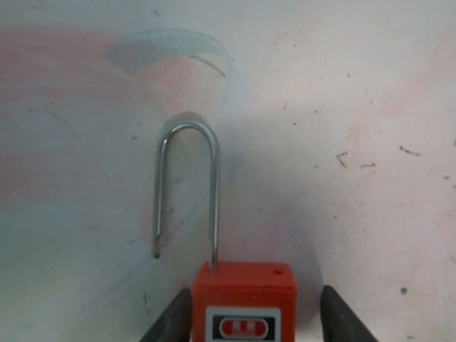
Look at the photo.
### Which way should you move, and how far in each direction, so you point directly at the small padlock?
Left 0.3 cm, up 1.4 cm.

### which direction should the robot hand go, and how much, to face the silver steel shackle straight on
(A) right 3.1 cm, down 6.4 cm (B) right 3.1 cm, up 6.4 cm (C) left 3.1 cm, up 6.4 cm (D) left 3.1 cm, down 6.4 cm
(C)

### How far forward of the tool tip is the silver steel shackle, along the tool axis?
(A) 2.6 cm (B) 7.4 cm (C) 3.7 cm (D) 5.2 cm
(C)

